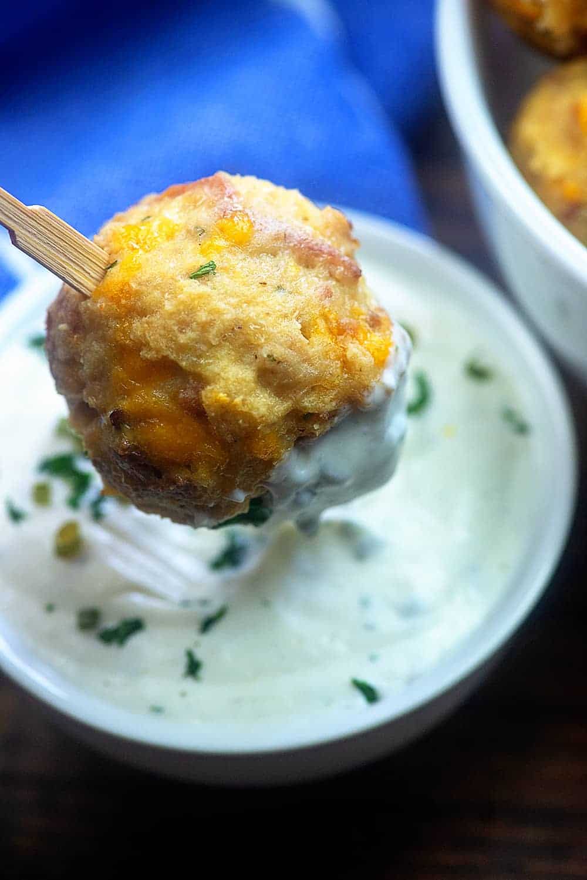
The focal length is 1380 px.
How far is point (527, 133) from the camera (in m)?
0.192
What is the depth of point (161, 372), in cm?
14.4
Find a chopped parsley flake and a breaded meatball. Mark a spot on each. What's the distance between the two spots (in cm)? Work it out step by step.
Chopped parsley flake: at (251, 514), depth ≈ 16.1 cm
Breaded meatball: at (215, 343), depth ≈ 14.3 cm
Offset in the image plane ≈ 1.9 cm
Depth offset = 16.1 - 14.3 = 1.8 cm
Distance = sqrt(offset in the image plane^2 + depth offset^2) = sqrt(1.9^2 + 1.8^2) = 2.6 cm
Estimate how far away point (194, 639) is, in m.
0.176
